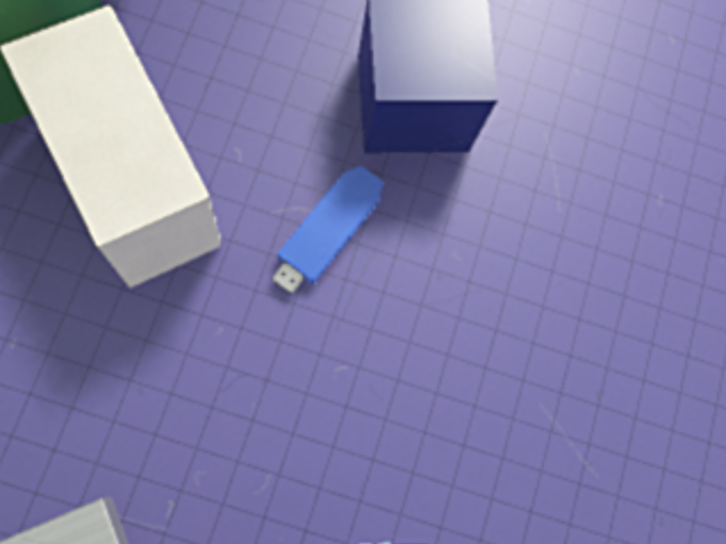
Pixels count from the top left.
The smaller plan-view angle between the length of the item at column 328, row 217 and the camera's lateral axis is 53 deg.
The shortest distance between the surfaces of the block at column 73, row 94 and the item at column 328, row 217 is 1.8 centimetres.
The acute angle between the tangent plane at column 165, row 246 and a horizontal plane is 90 deg.
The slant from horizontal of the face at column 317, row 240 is 0 deg.
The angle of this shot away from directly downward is 17 deg.
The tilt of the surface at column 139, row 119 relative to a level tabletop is 0 deg.
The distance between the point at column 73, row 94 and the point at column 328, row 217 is 8.2 centimetres.
